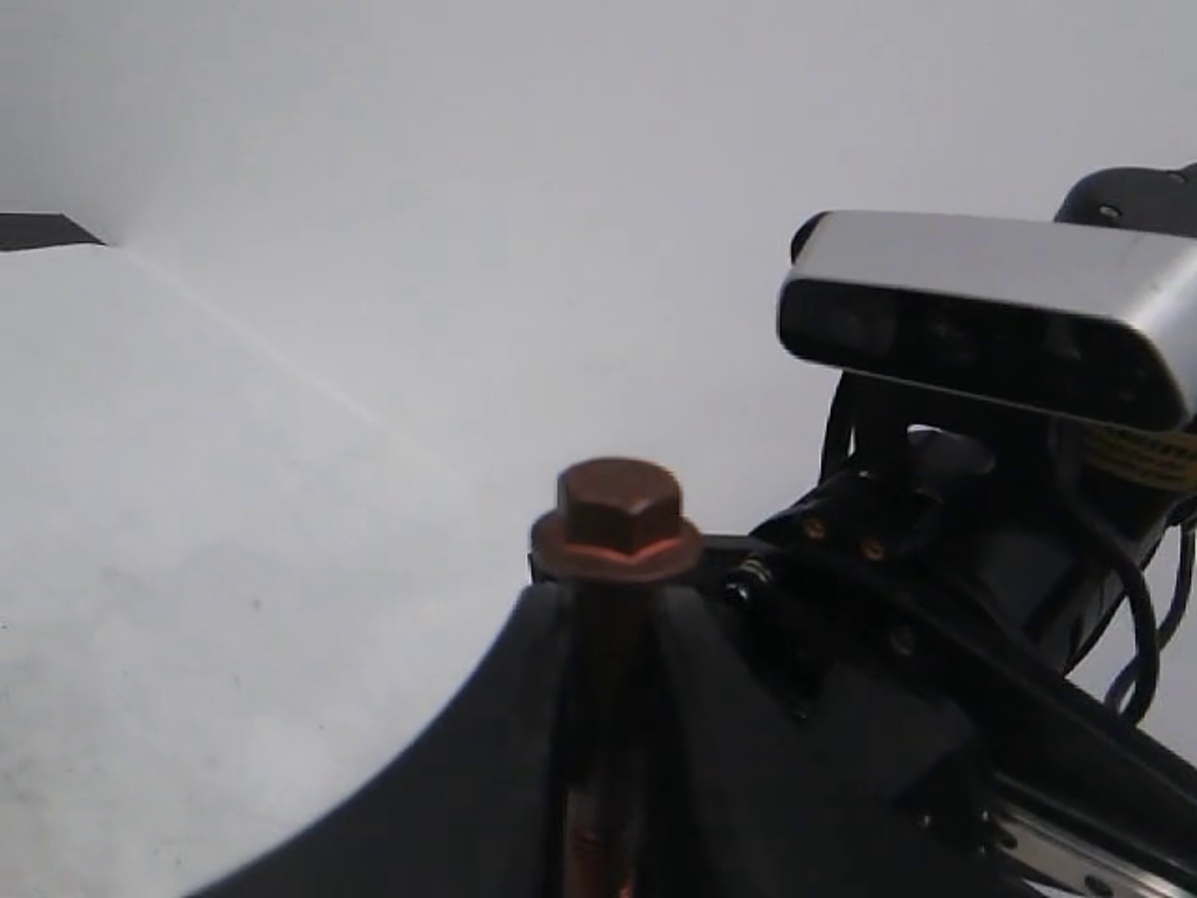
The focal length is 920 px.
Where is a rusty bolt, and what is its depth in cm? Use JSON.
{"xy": [618, 528], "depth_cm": 10.3}
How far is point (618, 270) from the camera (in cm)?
68.0
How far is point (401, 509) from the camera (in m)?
0.676
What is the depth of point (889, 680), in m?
0.168
